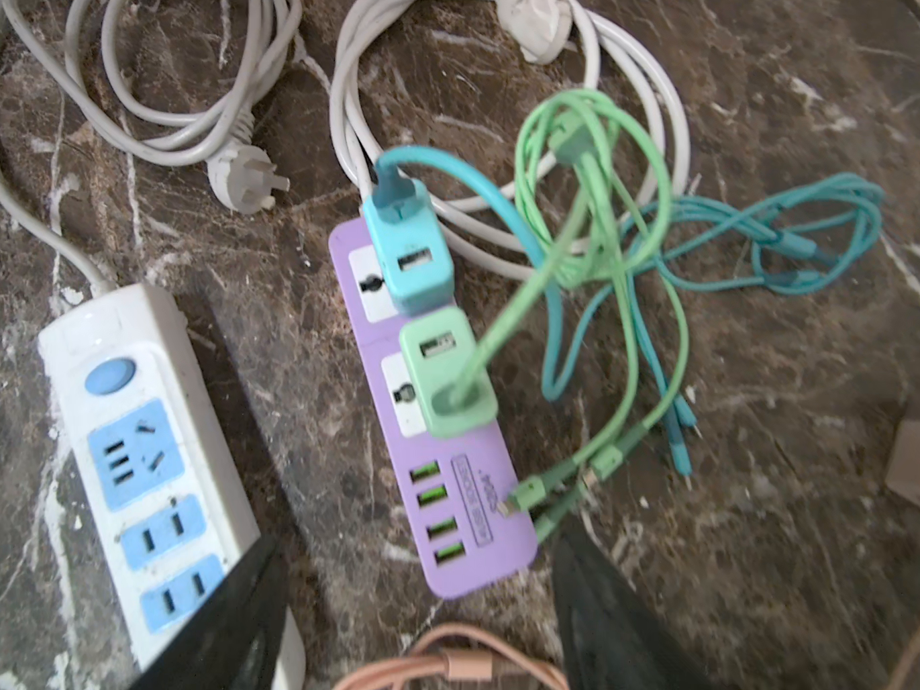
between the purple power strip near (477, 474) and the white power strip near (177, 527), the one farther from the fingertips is the white power strip.
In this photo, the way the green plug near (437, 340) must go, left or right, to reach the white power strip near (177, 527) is left.
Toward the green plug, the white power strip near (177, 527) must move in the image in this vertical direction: up.
